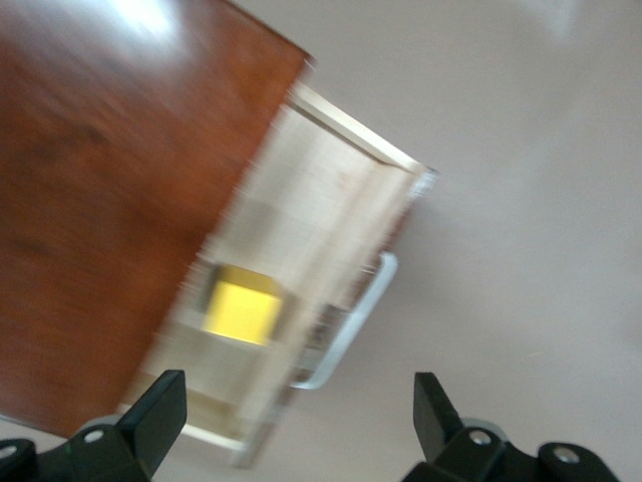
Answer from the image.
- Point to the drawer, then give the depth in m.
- x=310, y=202, 0.40 m
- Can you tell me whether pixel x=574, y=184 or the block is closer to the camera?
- the block
